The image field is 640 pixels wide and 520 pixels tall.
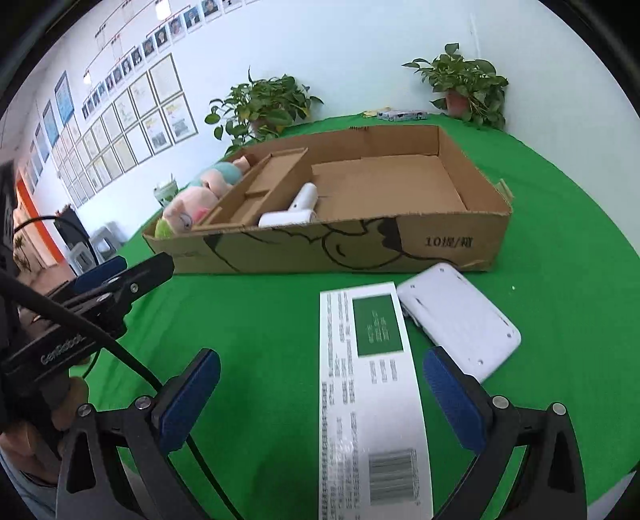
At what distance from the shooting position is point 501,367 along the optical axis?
148mm

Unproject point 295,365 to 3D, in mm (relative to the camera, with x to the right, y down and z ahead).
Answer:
(-20, 73, 194)

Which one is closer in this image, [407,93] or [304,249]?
[304,249]

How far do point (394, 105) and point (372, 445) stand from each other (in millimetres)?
1301

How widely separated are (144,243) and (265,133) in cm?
72.2

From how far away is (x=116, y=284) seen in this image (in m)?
0.099

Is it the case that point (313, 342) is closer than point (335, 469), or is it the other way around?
point (335, 469)

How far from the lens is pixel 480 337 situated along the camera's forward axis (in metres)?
0.151

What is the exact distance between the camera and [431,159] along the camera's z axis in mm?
418

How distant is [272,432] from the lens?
0.156 metres

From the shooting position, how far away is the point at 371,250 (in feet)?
0.731

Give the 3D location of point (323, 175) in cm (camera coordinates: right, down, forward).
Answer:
(0.5, -20.1, 45.2)

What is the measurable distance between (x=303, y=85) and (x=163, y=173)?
122.8 centimetres

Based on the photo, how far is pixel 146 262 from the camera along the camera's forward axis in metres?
0.124

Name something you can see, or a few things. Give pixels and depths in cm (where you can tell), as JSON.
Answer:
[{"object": "cardboard insert", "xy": [256, 192], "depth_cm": 35.2}, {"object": "pink plush pig", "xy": [191, 207], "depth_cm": 29.0}, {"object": "green label", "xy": [368, 379], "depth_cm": 13.8}, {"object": "white lint roller", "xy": [296, 207]}, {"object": "shallow cardboard box", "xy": [460, 240], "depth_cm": 19.3}]

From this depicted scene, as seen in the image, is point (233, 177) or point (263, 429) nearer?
point (263, 429)

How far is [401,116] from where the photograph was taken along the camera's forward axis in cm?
78.2

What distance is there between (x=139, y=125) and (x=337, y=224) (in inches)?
77.86
